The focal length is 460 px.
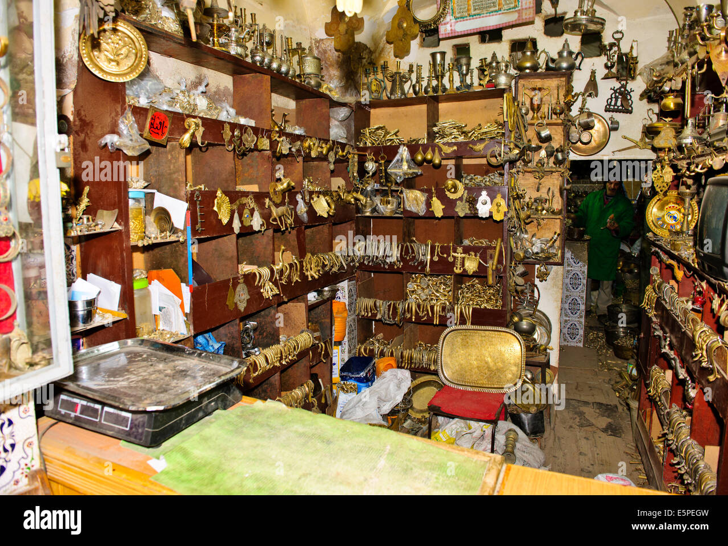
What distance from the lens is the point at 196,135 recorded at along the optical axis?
315 cm

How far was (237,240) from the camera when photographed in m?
3.96

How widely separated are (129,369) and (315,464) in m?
1.04

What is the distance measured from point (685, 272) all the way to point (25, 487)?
420cm

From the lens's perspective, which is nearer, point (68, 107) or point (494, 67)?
point (68, 107)

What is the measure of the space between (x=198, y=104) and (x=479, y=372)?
3174 mm

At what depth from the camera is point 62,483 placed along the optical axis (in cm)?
171

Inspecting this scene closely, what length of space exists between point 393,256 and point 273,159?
1916 millimetres

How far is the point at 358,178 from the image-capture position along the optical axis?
5653 millimetres

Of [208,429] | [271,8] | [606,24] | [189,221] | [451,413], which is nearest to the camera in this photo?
[208,429]

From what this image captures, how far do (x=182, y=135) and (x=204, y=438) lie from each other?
209 cm

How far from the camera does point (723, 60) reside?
10.0ft

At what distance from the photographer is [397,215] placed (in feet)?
17.9

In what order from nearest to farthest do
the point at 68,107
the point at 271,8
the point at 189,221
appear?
the point at 68,107, the point at 189,221, the point at 271,8

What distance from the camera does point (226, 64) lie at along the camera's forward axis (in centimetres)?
363

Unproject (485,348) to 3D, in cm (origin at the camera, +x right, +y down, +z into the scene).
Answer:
(109, 68, 412)

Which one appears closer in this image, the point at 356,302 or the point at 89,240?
the point at 89,240

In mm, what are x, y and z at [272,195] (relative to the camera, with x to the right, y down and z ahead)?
(-804, -677, 4015)

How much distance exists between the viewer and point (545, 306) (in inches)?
242

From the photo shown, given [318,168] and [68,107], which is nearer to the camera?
[68,107]

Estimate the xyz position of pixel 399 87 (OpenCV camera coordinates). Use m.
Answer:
(0.44, -2.29, 5.64)

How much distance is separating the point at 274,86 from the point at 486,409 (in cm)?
348

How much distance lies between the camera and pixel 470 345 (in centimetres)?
418
